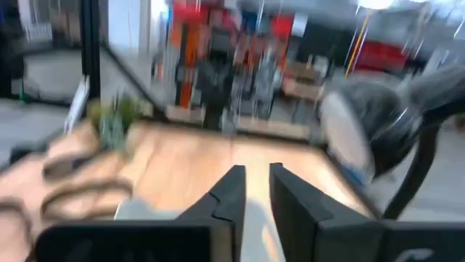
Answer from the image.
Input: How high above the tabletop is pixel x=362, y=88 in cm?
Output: 28.0
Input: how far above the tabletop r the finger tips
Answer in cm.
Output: 25.2
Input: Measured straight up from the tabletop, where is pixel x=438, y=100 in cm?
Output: 28.4
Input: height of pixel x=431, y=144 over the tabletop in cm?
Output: 22.7
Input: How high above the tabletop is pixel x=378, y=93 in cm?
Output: 27.8
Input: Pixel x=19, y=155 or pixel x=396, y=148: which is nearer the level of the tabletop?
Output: pixel x=19, y=155
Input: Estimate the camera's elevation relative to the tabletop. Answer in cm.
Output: 31.0
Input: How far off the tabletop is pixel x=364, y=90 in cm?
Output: 27.8
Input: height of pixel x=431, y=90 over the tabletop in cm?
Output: 29.2
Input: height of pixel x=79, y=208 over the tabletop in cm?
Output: 0.0
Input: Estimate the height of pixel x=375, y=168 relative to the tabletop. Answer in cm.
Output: 20.8
